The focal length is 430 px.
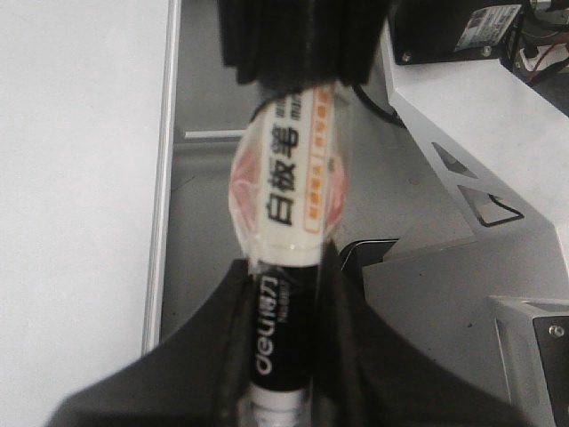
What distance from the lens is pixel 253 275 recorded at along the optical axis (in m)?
0.100

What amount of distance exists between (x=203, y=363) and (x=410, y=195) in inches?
45.83

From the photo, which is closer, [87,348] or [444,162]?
[87,348]

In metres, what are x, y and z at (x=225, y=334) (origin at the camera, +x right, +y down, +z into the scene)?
(-0.011, 0.025, 0.077)

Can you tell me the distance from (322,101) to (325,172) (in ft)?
0.049

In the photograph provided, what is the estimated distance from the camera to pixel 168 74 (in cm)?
47.9

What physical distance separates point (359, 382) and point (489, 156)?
39.2 centimetres

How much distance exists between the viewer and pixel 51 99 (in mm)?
355

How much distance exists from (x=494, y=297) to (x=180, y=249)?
769 mm

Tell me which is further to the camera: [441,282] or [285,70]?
[441,282]

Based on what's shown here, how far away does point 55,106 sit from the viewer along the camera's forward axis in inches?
14.07

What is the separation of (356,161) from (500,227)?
74.5 cm

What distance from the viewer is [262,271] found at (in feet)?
0.320

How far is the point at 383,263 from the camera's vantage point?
0.797 m

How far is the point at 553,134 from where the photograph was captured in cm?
41.5

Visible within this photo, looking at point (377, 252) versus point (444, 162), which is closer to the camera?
point (444, 162)

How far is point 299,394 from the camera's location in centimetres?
9.8

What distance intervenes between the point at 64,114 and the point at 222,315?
1.106 ft

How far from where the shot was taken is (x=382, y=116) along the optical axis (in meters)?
1.282

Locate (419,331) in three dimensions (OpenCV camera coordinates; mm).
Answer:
(201, 206, 658)

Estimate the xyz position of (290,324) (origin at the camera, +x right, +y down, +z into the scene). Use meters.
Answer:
(0.001, 0.029, 0.096)

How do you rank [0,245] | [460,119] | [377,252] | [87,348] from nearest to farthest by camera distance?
[0,245] → [87,348] → [460,119] → [377,252]

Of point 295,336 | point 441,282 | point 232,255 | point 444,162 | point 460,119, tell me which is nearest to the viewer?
point 295,336
